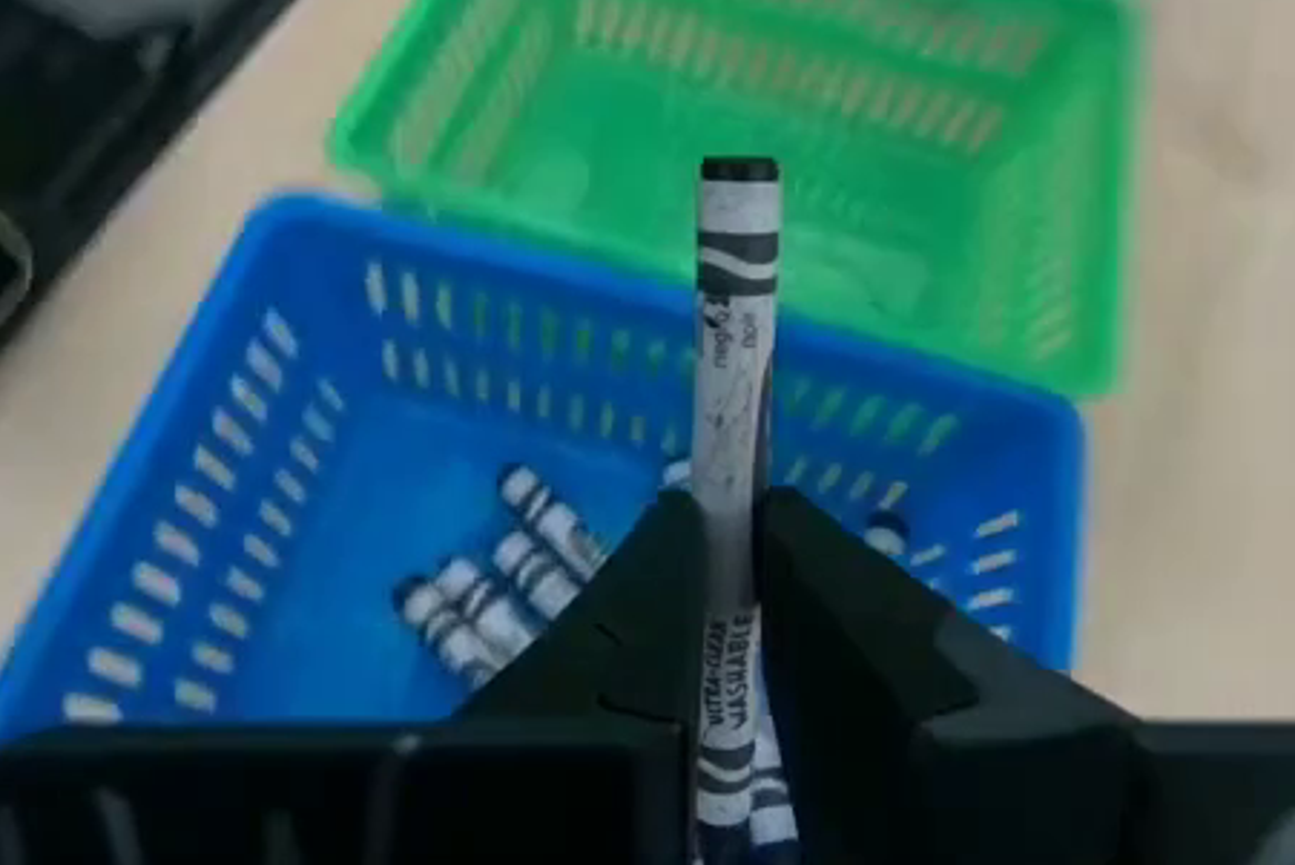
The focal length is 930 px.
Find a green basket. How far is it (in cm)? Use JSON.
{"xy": [673, 12], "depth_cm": 24.9}
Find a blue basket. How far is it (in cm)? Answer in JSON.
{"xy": [412, 354], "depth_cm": 19.9}
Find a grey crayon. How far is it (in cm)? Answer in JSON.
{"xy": [532, 570], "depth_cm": 18.9}
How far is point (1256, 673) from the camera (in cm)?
20.2
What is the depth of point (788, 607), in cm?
8.9
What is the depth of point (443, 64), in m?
0.206
